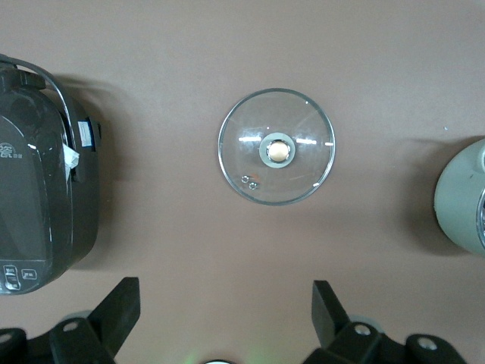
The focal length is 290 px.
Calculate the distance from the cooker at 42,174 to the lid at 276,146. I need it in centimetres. Approx. 38.8 centimetres
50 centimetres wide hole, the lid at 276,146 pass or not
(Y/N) Y
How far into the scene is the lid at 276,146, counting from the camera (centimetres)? Approx. 56.0 centimetres
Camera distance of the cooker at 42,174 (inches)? Approx. 17.0 inches
